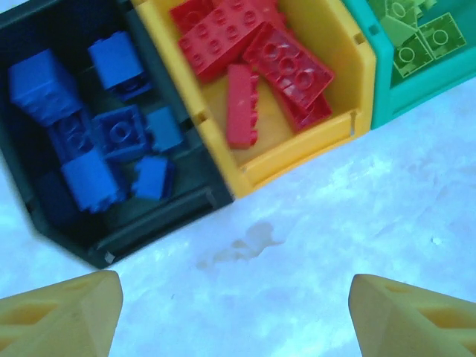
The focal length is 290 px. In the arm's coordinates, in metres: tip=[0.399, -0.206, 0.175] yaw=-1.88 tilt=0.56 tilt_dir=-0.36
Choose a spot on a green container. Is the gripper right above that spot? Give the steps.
Green container: pixel (399, 94)
Where the gripper would land: (228, 239)
Offset right in the picture ~ 0.128 m
Offset up in the picture ~ 0.113 m
Picture right, in the arm's axes = (cos(yaw), sin(yaw)) = (cos(-1.88), sin(-1.88)) = (-0.304, -0.953)
Picture up, in the arm's axes = (-sin(yaw), cos(yaw)) = (0.953, -0.304)
Move = offset right * picture right + offset up * picture up = 0.128 * (-0.304, -0.953) + 0.113 * (0.953, -0.304) = (0.069, -0.156) m
New position = tip + move = (0.399, -0.206) + (0.069, -0.156) = (0.468, -0.362) m
Distance to move = sqrt(0.069**2 + (-0.156)**2) = 0.171 m
Lined up (within 0.02 m)? 0.171 >= 0.02, so no
